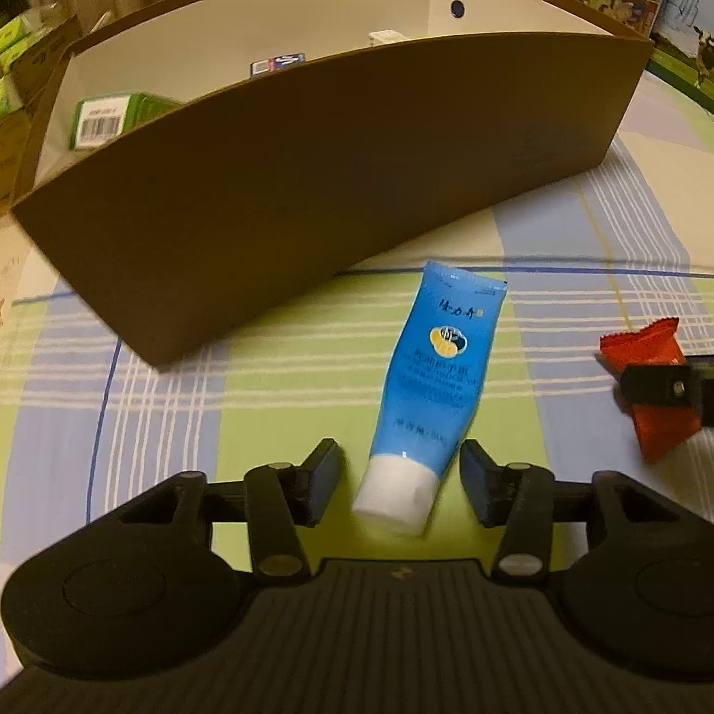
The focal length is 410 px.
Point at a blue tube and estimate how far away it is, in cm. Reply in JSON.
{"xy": [438, 358], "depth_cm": 16.7}
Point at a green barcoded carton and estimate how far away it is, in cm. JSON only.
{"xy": [115, 117], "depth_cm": 13.9}
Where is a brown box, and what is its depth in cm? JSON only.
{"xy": [329, 181], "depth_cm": 15.1}
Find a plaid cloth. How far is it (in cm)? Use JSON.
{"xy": [658, 230], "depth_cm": 24.4}
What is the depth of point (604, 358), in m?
0.195
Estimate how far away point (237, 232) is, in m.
0.145
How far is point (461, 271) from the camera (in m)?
0.189
